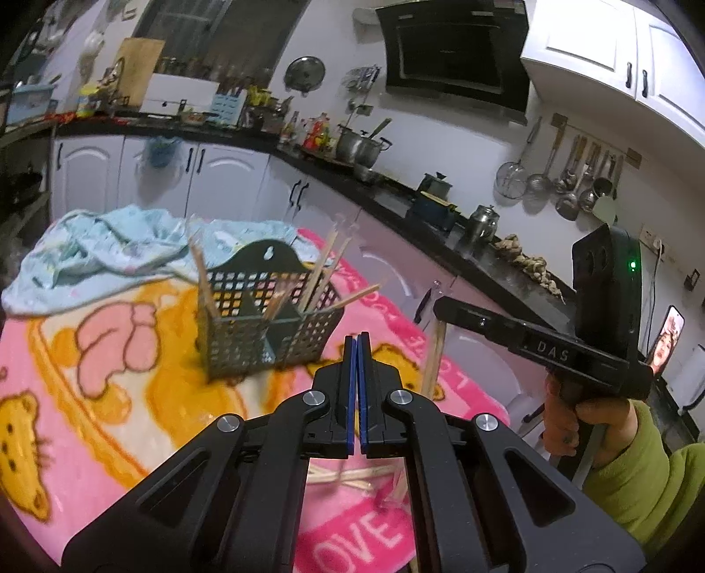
In this picture, how far from the camera is point (372,196)? I need it in m. Just the number.
Answer: 0.847
Compute the depth of point (156,436) in camera coordinates. I need it in m. Just the number.
Answer: 0.196
Quick one: point (156,202) nearer the lens than point (296,299)? Reply YES or NO.
Answer: NO
Work out how far point (231,136) is from the camera's viewpoint. I need it in m. Just the number.
Answer: 1.189
distance camera point (394,143)
I need it in m. Just the number.
Answer: 1.434
Check: point (483,387) nearer than 0.27 metres to camera? Reply YES or NO.
Answer: NO
